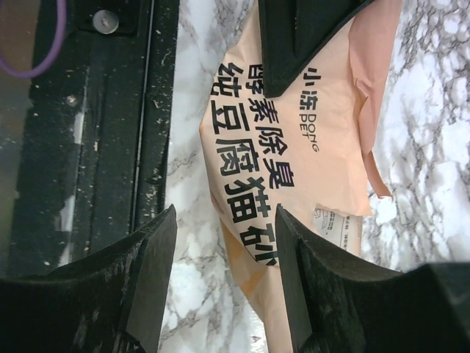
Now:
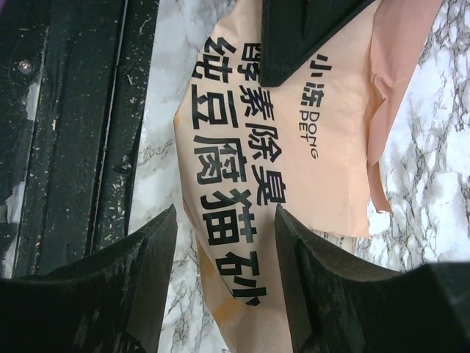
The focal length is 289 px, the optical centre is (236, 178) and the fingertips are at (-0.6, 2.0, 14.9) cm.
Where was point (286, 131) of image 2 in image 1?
[290, 131]
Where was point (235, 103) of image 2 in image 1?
[246, 112]
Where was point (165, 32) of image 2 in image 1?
[183, 62]
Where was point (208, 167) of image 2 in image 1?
[228, 162]
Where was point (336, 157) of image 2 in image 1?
[334, 149]
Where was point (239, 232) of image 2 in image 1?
[256, 209]
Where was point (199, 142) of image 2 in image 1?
[220, 143]
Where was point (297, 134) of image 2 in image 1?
[299, 133]
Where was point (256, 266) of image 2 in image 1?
[272, 234]
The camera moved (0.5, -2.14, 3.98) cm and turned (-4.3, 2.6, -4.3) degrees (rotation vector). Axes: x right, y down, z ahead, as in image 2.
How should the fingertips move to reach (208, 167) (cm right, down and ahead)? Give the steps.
Same point in image 1: (228, 162)
Lens distortion: small
Without the rotation = (228, 162) rotated by (4.3, -2.6, 4.3) degrees = (217, 139)
Disparity in y = 139 − 167 = -28 px
Pixels from centre = 139 − 178 = -39 px
Depth = (focal length × move down − pixels from centre × move ahead) / disparity = (289 × (-2.14) − (-39) × 3.98) / (-28) = (-618.46 − (-155.22)) / (-28) = -463.24 / (-28) = 16.5 cm
Right of the camera = (x − centre x) × depth / focal length = (208 − 236) × 16.5 / 289 = -1.6 cm
Down from the camera = (y − centre y) × depth / focal length = (167 − 178) × 16.5 / 289 = -0.6 cm
Offset = (right, down, depth) − fingertips = (-1.6, -0.6, 16.5) − (-0.6, 2.0, 14.9) = (-1.0, -2.6, 1.6) cm
Would closing now pinch that exact spot? no
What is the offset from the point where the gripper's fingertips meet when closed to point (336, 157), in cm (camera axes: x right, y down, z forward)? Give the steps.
Same point in image 1: (334, 149)
Lens distortion: small
Without the rotation = (334, 149) rotated by (4.3, -2.6, 4.3) degrees = (323, 134)
Disparity in y = 134 − 157 = -23 px
Pixels from centre = 134 − 178 = -44 px
Depth = (focal length × move down − pixels from centre × move ahead) / disparity = (289 × (-2.14) − (-44) × 3.98) / (-23) = (-618.46 − (-175.12)) / (-23) = -443.34 / (-23) = 19.3 cm
Right of the camera = (x − centre x) × depth / focal length = (336 − 236) × 19.3 / 289 = 6.7 cm
Down from the camera = (y − centre y) × depth / focal length = (157 − 178) × 19.3 / 289 = -1.4 cm
Offset = (right, down, depth) − fingertips = (6.7, -1.4, 19.3) − (-0.6, 2.0, 14.9) = (7.3, -3.4, 4.4) cm
Would closing now pinch that exact spot? no
